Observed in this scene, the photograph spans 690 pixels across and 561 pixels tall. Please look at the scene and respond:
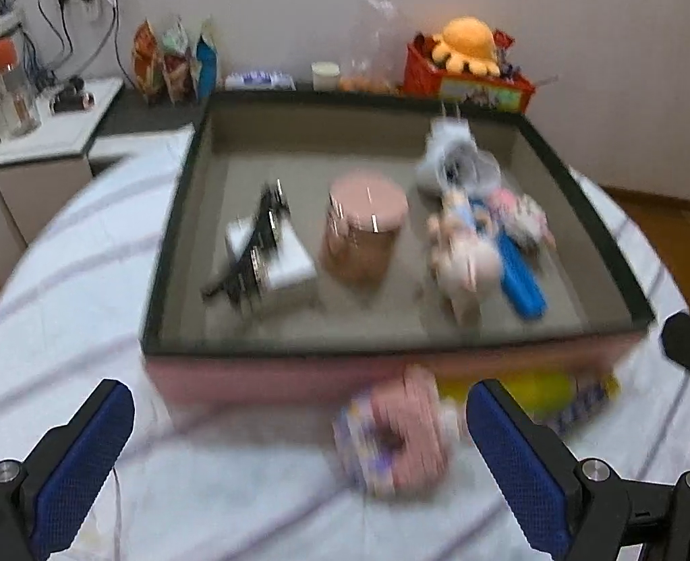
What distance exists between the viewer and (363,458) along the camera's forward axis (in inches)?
7.03

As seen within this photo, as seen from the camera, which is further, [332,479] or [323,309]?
[323,309]

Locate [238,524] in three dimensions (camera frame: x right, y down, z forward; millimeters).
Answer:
(-45, 113, 162)

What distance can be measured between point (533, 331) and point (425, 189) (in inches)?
5.31

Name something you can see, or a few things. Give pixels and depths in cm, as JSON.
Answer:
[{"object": "dark beaded strap", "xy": [256, 253], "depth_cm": 21.9}, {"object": "pink-and-purple packet", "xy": [394, 441], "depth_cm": 17.7}]

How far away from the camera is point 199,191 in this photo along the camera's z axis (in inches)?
10.86

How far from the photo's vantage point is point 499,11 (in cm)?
100.1

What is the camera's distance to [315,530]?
0.167 meters

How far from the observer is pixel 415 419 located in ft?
0.550

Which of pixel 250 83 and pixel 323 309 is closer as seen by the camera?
pixel 323 309

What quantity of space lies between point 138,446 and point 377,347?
127 millimetres

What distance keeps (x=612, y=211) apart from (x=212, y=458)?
1.360ft

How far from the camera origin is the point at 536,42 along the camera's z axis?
108.4 centimetres

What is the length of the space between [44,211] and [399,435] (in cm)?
109.8

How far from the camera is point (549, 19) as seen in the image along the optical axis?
1024 mm

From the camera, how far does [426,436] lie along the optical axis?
0.164 m

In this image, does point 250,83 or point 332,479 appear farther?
point 250,83

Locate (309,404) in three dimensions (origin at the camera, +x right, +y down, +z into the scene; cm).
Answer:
(-1.7, 6.3, 20.4)
